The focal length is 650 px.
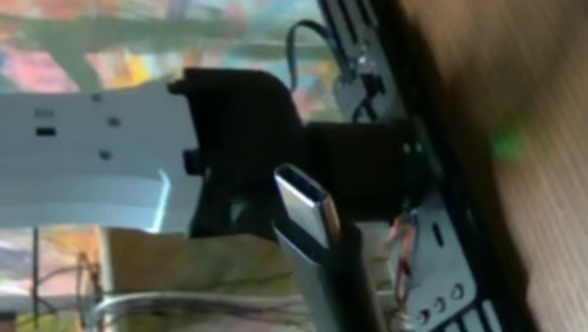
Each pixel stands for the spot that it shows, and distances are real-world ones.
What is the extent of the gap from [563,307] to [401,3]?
23.6 centimetres

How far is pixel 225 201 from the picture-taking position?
12.89 inches

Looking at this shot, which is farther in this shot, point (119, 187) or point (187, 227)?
point (187, 227)

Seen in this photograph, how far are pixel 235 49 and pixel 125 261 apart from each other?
0.626 meters

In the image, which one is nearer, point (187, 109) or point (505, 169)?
point (187, 109)

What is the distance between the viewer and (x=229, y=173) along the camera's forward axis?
32.4 centimetres

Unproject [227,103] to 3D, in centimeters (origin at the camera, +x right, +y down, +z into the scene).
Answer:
(-3.4, -3.2, 34.0)

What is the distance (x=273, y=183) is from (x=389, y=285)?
0.125 metres

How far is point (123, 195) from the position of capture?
0.307m

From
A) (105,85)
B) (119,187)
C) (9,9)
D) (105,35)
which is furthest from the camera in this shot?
(105,85)

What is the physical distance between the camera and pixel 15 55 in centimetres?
107.8

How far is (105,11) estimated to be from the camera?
3.393 ft

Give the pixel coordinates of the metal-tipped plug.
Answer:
(311, 209)

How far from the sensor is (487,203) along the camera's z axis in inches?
14.62

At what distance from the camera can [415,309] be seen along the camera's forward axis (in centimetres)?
39.0

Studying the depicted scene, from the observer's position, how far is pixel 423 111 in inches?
15.73

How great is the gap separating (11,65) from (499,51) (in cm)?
93.7

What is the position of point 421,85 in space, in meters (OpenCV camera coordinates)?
(0.083, -0.052, 0.415)
